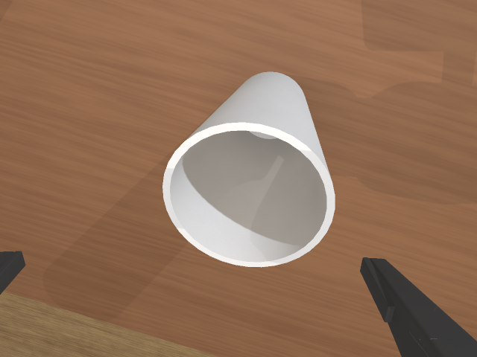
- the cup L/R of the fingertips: Right
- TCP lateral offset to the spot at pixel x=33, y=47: Left 12.6 cm
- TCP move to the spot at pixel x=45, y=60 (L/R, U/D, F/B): Left 12.0 cm, then up 3.7 cm, then forward 17.1 cm
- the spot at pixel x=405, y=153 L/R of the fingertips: Right
